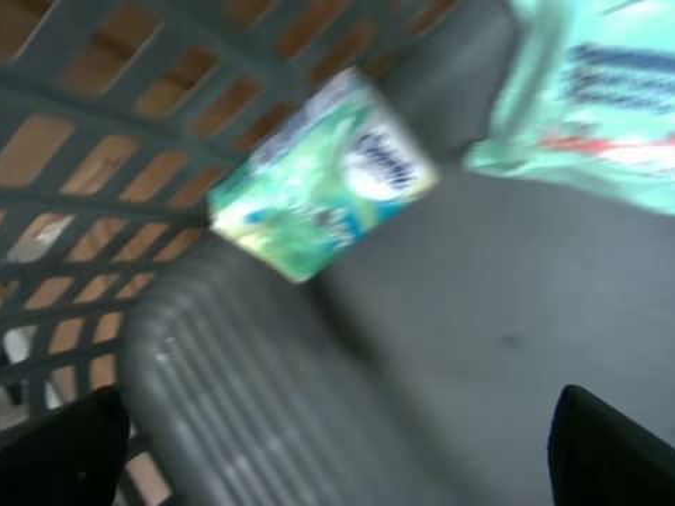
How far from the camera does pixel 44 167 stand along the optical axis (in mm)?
123

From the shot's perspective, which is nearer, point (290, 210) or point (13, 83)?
point (13, 83)

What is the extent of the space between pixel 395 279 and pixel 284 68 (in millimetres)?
100

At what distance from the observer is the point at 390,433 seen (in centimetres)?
20.7

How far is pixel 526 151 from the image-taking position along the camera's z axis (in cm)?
15.6

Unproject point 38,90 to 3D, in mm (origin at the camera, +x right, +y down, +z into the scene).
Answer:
(-70, -38, 102)

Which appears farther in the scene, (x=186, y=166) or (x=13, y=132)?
(x=186, y=166)

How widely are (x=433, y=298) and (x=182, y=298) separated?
12.9 centimetres

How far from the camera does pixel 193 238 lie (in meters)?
0.21

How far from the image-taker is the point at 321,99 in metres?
0.16

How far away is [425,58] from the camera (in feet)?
0.60

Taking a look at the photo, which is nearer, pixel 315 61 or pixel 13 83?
pixel 13 83

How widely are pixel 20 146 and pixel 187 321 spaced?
141mm

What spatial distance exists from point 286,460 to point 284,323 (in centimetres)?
6.9

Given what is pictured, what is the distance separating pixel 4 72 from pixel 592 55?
6.37 inches

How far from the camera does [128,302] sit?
0.740 ft

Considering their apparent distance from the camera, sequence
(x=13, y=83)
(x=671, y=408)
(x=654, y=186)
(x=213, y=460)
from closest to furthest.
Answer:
1. (x=13, y=83)
2. (x=654, y=186)
3. (x=671, y=408)
4. (x=213, y=460)

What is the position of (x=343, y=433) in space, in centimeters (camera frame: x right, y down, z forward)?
(0.3, 8.5, 21.4)

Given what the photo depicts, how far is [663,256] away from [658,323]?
0.97 inches

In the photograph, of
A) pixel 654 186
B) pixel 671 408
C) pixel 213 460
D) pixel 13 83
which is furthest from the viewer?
pixel 213 460

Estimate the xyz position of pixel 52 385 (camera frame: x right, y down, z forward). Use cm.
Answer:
(-13.6, 6.3, 20.9)

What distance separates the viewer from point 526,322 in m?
0.18

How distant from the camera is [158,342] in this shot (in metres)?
0.24
